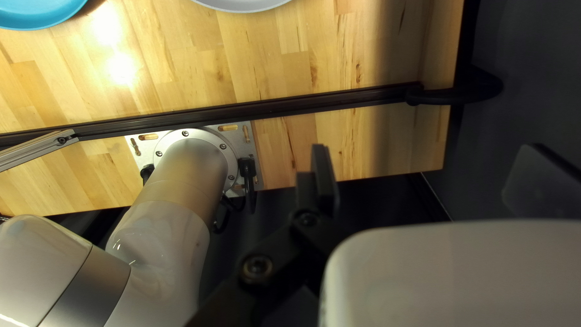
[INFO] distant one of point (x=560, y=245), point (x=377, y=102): point (x=377, y=102)
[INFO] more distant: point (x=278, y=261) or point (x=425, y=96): point (x=425, y=96)
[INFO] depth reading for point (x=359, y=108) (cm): 45.3
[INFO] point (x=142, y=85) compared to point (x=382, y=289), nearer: point (x=382, y=289)
